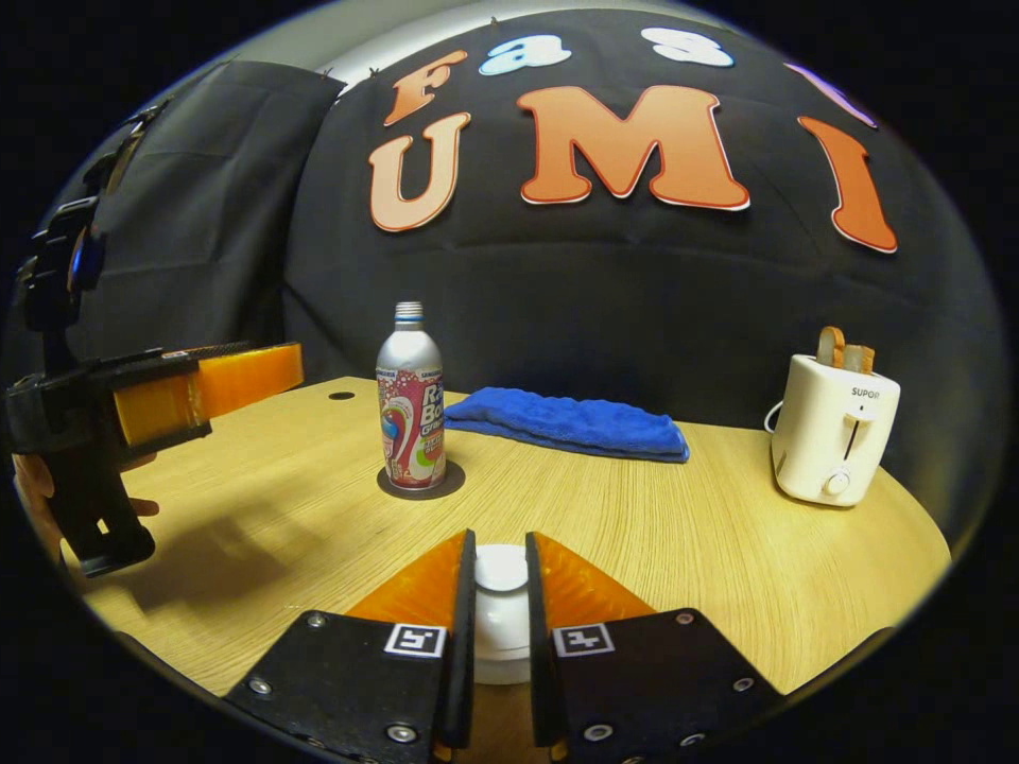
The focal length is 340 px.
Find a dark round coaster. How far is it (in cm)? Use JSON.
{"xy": [453, 481], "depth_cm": 34.0}
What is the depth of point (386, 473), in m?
0.34
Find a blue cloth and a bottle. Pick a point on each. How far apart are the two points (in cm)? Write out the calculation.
Blue cloth: pixel (604, 428), depth ≈ 43.5 cm
Bottle: pixel (411, 357), depth ≈ 27.0 cm
Difference in the image plane ≈ 23.1 cm
Depth difference = 43.5 − 27.0 = 16.5 cm
Total distance = √(difference in the image plane² + depth difference²) = √(23.1² + 16.5²) = 28.4 cm
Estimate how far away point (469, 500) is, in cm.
30.8
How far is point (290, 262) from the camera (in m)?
0.81
